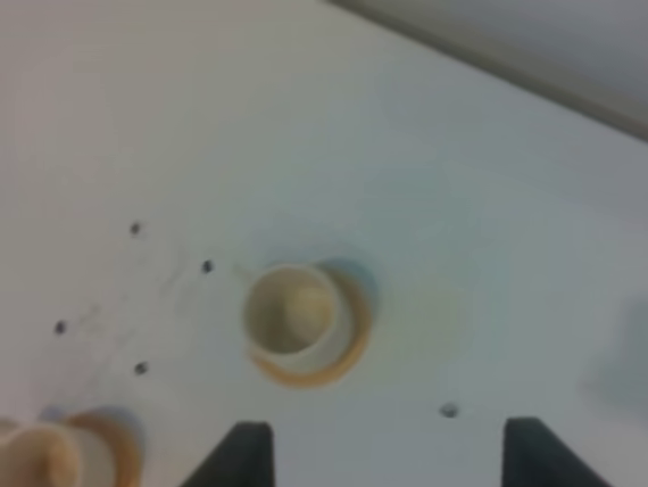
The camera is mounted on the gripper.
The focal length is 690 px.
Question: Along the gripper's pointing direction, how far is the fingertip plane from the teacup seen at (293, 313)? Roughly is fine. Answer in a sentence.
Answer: It's 261mm.

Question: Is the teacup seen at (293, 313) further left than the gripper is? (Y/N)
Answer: Y

